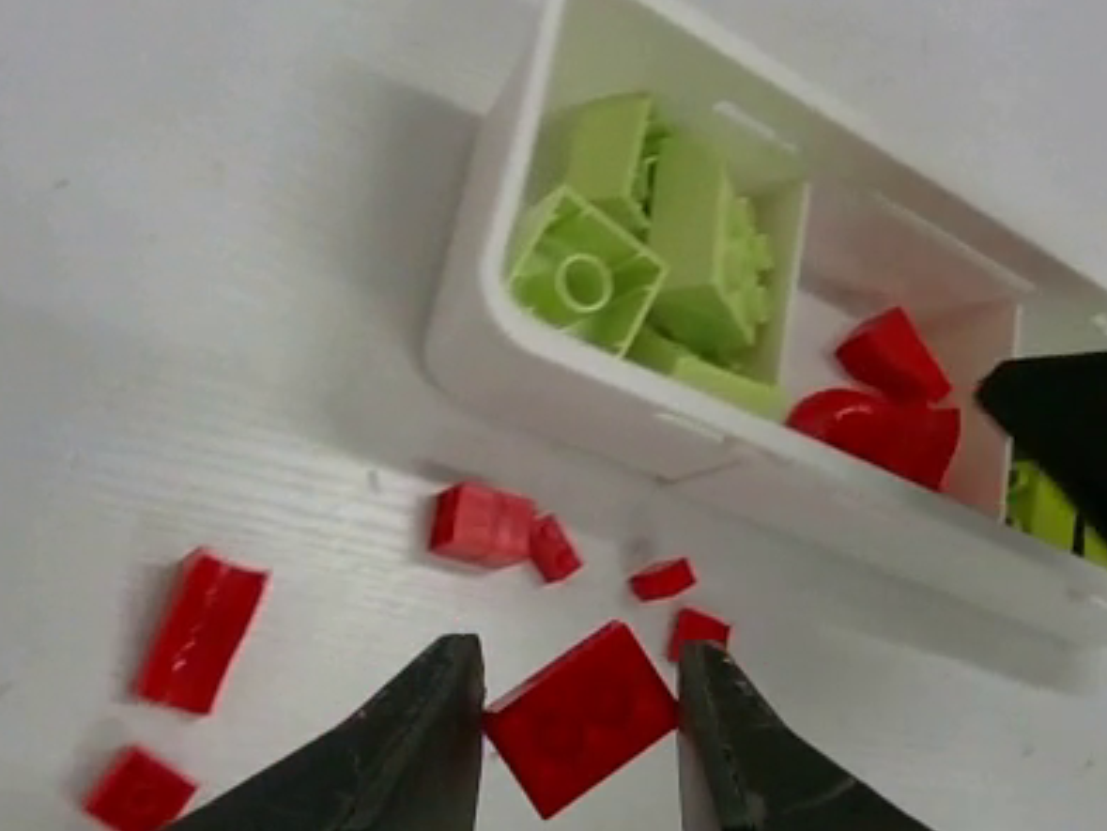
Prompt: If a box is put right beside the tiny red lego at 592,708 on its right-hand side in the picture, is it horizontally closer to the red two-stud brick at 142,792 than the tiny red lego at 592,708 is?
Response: No

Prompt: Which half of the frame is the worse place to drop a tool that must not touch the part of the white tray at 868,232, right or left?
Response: Right

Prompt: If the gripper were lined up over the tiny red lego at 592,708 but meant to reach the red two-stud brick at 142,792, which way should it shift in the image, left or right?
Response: Left

